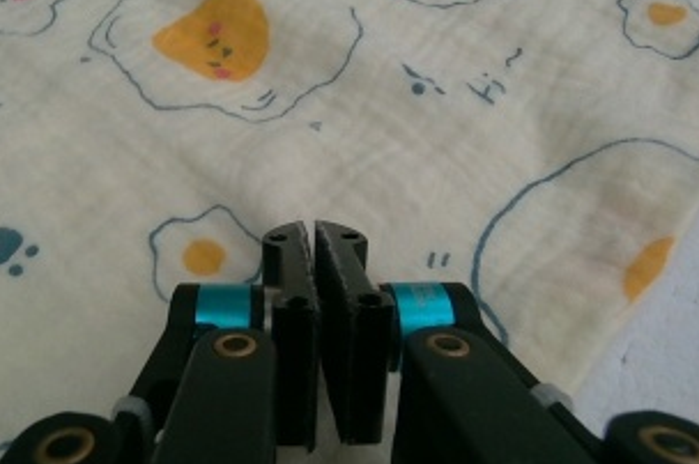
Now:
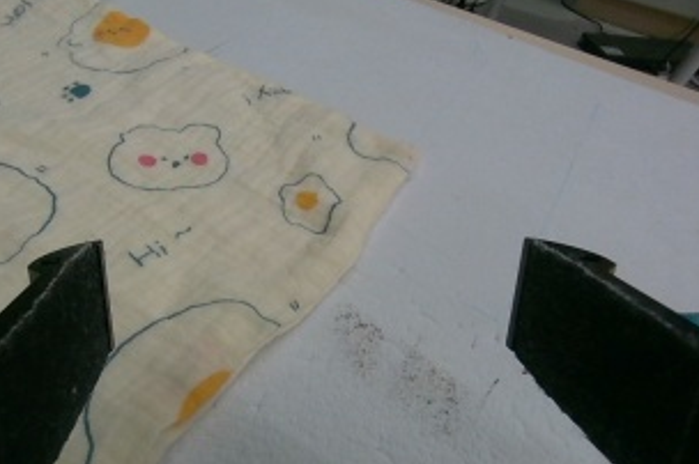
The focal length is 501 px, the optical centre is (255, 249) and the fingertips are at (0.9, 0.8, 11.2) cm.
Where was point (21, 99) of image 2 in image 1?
out of view
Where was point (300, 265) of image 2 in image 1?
[684, 101]
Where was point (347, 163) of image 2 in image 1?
out of view
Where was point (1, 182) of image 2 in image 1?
out of view
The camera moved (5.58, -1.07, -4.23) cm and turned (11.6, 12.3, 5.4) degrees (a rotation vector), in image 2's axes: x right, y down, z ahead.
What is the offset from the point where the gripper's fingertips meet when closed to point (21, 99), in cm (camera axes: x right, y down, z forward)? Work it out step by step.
In image 1: out of view, so can't triangulate
Estimated depth ≈ 24.9 cm
Right of the camera = (x - centre x) × depth / focal length = (21 - 255) × 24.9 / 501 = -11.6 cm
Down from the camera = (y - centre y) × depth / focal length = (99 - 249) × 24.9 / 501 = -7.5 cm
Offset = (right, down, depth) - fingertips = (-11.6, -7.5, 24.9) - (0.9, 0.8, 11.2) = (-12.5, -8.3, 13.7) cm
Would closing now pinch that exact spot? no
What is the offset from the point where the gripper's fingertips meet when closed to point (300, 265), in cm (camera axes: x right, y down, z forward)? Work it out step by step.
In image 1: (684, 101)
Lens distortion: small
With the camera's turn undone = (684, 101) rotated by (-11.6, -12.3, -5.4) degrees = (504, 191)
Shift in x = 504 - 300 = 204 px
Pixels from centre = 504 - 255 = 249 px
Depth = (focal length × move right - pixels from centre × move ahead) / shift = (501 × 5.58 - 249 × (-4.23)) / 204 = (2795.58 - (-1053.27)) / 204 = 3848.85 / 204 = 18.9 cm
Right of the camera = (x - centre x) × depth / focal length = (300 - 255) × 18.9 / 501 = 1.7 cm
Down from the camera = (y - centre y) × depth / focal length = (265 - 249) × 18.9 / 501 = 0.6 cm
Offset = (right, down, depth) - fingertips = (1.7, 0.6, 18.9) - (0.9, 0.8, 11.2) = (0.8, -0.2, 7.7) cm
Would closing now pinch that exact spot? no
